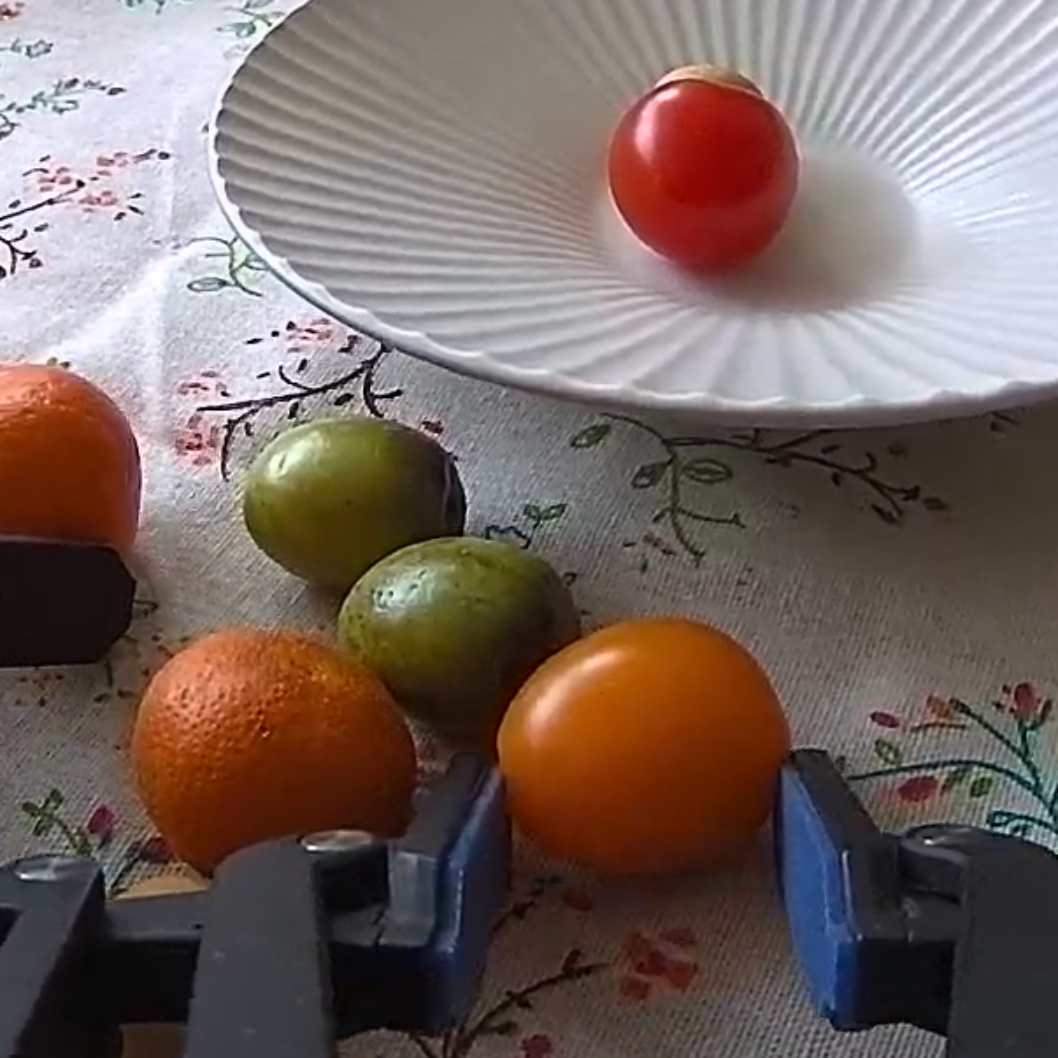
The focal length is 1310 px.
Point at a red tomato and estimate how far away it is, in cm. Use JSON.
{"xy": [702, 153], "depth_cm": 23.4}
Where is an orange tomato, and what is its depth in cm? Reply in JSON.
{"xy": [644, 746], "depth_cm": 15.1}
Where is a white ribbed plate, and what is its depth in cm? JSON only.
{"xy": [1053, 176], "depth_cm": 25.0}
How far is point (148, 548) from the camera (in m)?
0.207
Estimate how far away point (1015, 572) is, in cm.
19.7
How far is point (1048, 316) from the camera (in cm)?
20.1
